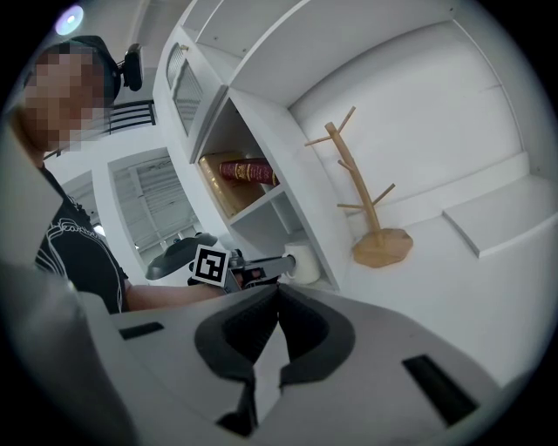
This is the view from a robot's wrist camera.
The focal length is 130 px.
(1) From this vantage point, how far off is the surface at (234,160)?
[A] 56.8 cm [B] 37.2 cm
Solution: B
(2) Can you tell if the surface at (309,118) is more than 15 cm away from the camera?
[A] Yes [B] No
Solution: A
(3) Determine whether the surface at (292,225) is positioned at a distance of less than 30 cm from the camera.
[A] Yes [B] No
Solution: B
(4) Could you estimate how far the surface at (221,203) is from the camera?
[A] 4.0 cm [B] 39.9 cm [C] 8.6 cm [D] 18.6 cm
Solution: B
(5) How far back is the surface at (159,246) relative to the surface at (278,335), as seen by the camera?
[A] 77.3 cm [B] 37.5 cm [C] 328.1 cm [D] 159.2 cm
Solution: C
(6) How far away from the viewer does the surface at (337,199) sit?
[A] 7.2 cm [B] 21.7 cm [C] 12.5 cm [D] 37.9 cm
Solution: D
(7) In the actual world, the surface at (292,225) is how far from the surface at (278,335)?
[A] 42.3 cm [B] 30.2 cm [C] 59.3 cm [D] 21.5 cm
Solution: A
